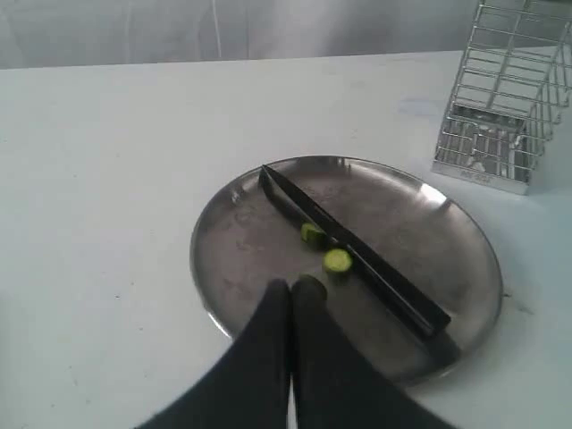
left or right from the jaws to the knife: right
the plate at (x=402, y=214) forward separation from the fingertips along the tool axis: 29.4 cm
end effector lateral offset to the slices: right: 4.3 cm
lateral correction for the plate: right: 11.3 cm
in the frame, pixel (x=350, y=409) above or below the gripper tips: below
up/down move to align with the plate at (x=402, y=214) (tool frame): down: 9.7 cm
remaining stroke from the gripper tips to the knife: 22.6 cm
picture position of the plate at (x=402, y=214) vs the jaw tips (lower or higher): higher
